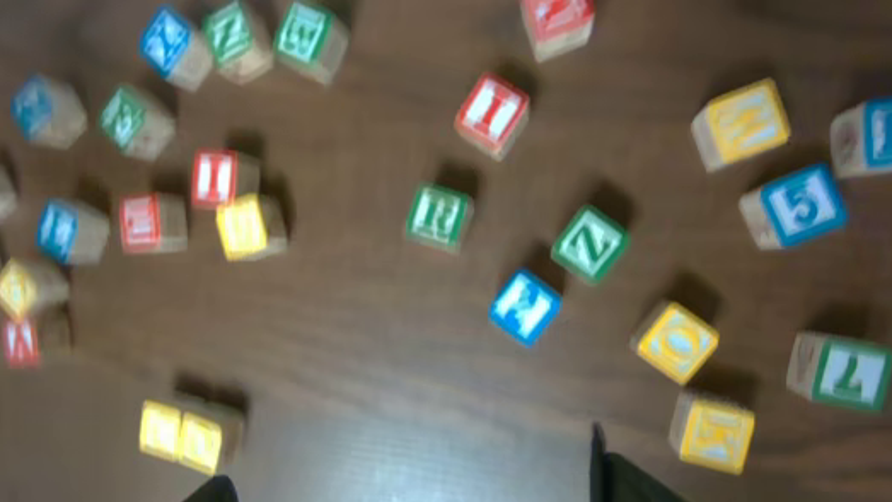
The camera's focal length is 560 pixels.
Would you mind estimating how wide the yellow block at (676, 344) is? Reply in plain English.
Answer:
That'd be about 3.1 cm.
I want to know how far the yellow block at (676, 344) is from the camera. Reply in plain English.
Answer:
Maybe 28.3 cm.
